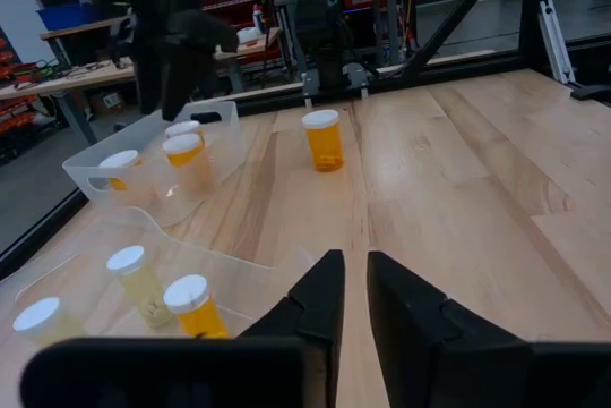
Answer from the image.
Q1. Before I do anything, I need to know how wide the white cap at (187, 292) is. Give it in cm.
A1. Side to side, the width of the white cap at (187, 292) is about 2.6 cm.

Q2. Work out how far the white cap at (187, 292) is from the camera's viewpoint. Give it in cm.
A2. The z-distance from the camera to the white cap at (187, 292) is 22.1 cm.

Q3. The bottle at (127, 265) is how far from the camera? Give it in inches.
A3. The range from the camera to the bottle at (127, 265) is 10.1 in.

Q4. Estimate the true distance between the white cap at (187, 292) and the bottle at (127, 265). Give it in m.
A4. A straight line from the white cap at (187, 292) to the bottle at (127, 265) would be 0.068 m long.

